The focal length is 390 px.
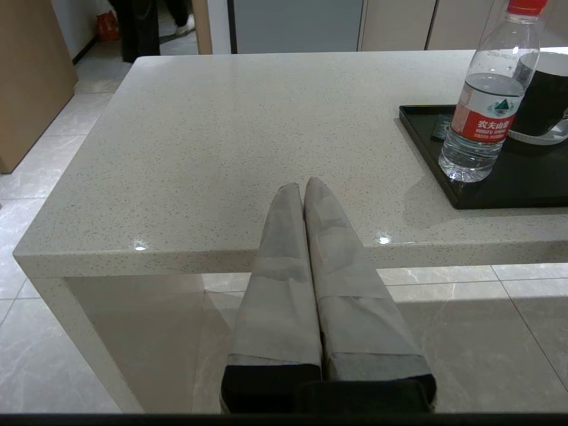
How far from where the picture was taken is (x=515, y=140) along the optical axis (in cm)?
60.0

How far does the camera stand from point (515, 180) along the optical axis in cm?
52.5

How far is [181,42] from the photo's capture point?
404.7cm

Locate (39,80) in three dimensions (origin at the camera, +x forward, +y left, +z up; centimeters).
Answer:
(248.2, 161.5, 87.5)

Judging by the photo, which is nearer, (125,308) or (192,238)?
(192,238)

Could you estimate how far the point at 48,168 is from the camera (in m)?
2.14

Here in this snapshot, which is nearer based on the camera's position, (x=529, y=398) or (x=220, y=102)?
(x=220, y=102)

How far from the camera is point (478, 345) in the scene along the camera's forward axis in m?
1.33

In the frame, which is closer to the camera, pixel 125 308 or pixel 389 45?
pixel 125 308

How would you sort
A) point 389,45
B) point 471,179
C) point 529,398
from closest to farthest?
1. point 471,179
2. point 529,398
3. point 389,45

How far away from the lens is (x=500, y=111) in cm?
44.2

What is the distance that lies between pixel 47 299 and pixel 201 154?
27.8cm

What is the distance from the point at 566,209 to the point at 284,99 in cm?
46.0

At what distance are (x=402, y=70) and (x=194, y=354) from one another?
102.7cm

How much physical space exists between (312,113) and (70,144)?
2.19 m

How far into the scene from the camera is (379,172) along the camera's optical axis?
0.54 metres

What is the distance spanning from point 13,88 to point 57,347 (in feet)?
5.49

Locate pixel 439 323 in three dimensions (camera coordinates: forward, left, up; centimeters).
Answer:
(140.1, -56.2, -39.8)

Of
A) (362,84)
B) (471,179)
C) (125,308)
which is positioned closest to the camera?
(471,179)

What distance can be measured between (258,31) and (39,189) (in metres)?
1.42

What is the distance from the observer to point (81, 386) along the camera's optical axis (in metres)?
1.23

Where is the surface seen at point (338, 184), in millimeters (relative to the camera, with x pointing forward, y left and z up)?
(514, -73, 37)

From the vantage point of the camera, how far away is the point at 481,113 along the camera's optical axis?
0.45 meters
